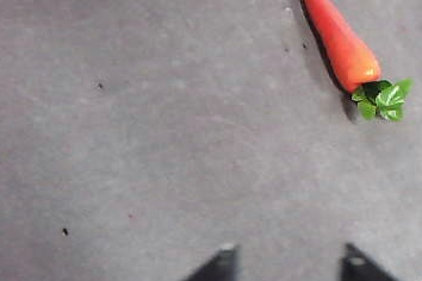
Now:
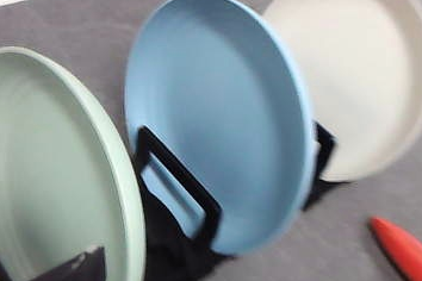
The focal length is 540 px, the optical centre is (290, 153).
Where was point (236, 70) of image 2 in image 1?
out of view
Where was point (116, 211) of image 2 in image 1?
out of view
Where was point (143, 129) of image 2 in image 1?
out of view
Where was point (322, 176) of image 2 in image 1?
out of view
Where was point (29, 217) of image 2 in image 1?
out of view
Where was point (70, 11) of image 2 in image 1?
out of view
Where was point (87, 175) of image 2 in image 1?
out of view
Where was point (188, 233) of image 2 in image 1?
out of view
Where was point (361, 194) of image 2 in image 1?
out of view
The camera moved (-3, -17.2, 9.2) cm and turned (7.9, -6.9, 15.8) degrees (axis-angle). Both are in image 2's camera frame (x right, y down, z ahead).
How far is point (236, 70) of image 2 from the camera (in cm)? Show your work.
Same point in image 1: out of view, so can't triangulate
Estimated depth ≈ 41.7 cm
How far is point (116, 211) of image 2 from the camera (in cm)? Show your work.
Same point in image 1: out of view, so can't triangulate
Estimated depth ≈ 32.0 cm
